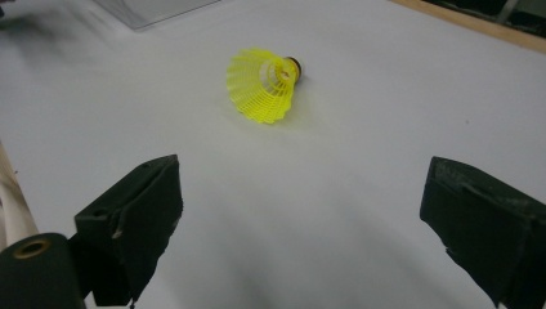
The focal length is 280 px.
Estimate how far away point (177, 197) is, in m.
0.09
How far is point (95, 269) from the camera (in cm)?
6.4
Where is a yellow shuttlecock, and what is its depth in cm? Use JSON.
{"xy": [263, 84], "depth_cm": 26.4}
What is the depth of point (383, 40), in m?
0.34
